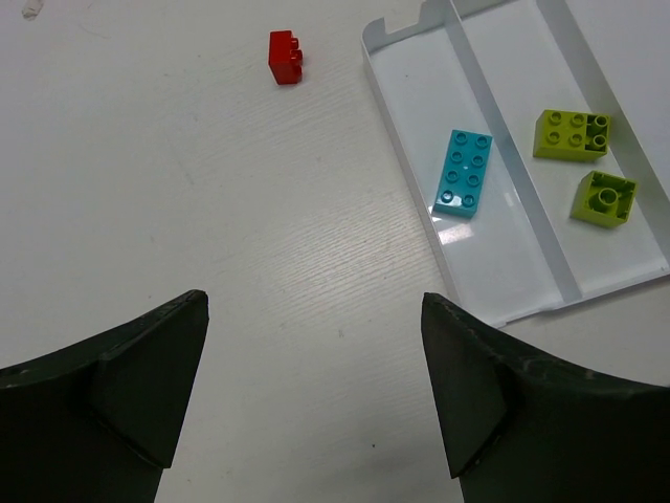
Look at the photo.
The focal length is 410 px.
1. If this photo were mirrored horizontally, which would appear on the left, the red lego located at (286,57) or the cyan lego located at (465,173)?
The cyan lego.
2. Looking from the camera, on which side of the red lego located at (286,57) would you fail to find the cyan lego located at (465,173), right or left?
Left.
3. Does a band rising from the image's bottom edge touch the cyan lego located at (465,173) before it touches the red lego located at (286,57)?
Yes.
